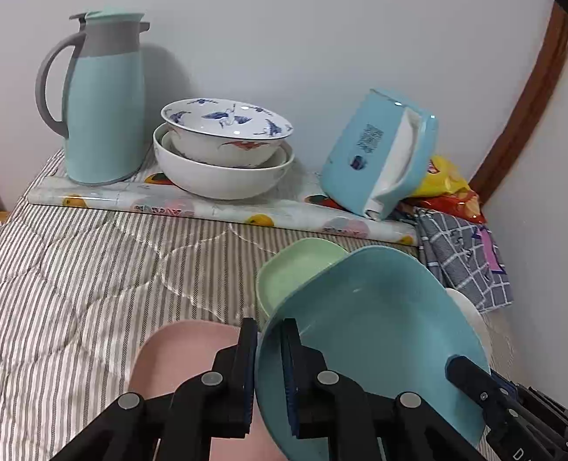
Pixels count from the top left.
What distance separates the surface at [292, 119] from the surface at [83, 169] (mm)?
Answer:
353
What's the distance to the surface at [397, 291] from the camera position (mm)?
Answer:
166
Tell me the distance between the surface at [397, 291] and the surface at [50, 190]. In mm, please.
Answer:
412
Guess how far the surface at [50, 190] is from the lens. In mm, please.
Answer:
257
What is the distance between the surface at [387, 113] and the surface at [157, 378], measured point to point (mm)?
Answer:
424
closer to camera: the surface at [387, 113] or the surface at [157, 378]?
Answer:
surface at [157, 378]
